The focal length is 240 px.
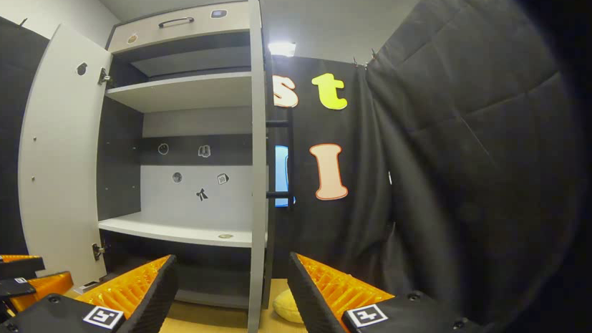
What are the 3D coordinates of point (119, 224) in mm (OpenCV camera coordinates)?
(-485, 199, 487)

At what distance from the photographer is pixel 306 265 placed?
0.14 meters

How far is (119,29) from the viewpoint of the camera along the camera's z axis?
0.51m

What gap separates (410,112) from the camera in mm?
986

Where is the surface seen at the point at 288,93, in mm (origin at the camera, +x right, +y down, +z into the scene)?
(-27, -449, 1193)

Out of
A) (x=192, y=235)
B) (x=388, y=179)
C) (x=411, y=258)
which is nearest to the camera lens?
(x=192, y=235)

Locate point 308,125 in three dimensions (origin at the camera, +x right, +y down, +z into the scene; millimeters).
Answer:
(73, -239, 1181)

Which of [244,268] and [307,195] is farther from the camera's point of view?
[307,195]

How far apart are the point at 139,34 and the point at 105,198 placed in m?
0.65

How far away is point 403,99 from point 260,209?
1.06 metres

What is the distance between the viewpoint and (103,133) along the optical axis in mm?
504

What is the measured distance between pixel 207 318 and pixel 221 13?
1.16m

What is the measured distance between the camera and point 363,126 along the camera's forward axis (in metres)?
1.22

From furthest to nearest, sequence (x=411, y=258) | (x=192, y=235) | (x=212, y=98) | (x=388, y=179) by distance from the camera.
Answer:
(x=388, y=179), (x=411, y=258), (x=212, y=98), (x=192, y=235)

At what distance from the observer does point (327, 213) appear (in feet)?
3.66

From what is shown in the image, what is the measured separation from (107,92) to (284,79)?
93.2cm

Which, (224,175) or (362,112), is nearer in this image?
(224,175)

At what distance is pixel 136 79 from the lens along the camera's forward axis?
670mm

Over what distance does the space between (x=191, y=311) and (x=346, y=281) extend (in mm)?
779

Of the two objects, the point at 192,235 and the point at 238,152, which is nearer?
the point at 192,235

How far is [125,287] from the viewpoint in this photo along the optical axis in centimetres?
7.7

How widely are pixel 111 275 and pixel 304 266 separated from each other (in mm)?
717

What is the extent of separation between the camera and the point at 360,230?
1.13 m
